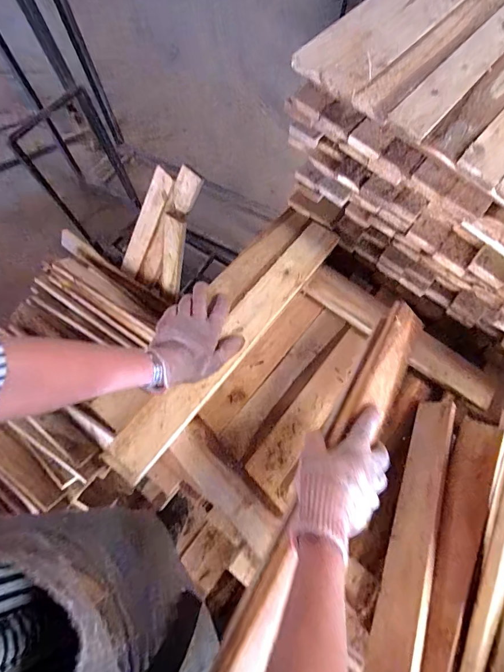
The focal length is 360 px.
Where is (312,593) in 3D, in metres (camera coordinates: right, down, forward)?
(0.057, 0.223, 0.336)

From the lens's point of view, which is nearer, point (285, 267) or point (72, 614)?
point (72, 614)

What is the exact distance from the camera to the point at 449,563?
1.537 feet

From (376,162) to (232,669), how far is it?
22.93 inches

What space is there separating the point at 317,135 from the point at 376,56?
0.438 feet

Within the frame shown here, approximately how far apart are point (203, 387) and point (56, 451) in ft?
2.23

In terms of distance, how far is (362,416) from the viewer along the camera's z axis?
1.495ft

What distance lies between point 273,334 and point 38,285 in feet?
3.02

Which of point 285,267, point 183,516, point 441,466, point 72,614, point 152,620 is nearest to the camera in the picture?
point 72,614

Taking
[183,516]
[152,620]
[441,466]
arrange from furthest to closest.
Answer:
[183,516]
[441,466]
[152,620]

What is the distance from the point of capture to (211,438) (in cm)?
56.8

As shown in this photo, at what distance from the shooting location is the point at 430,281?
60.6cm

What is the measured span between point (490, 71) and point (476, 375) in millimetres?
461

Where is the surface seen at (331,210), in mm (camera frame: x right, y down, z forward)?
(153, -240, 647)

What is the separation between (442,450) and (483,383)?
0.15 m

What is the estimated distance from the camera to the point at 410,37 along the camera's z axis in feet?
1.39

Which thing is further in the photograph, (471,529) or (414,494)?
(414,494)

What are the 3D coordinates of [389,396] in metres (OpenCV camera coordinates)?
(0.198, 0.082, 0.498)

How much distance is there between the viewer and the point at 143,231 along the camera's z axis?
1090 millimetres

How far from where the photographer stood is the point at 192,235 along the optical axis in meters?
2.78

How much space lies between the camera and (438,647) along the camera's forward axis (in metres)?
0.43

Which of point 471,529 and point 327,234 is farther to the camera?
point 327,234

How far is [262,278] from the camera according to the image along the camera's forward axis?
62.3cm
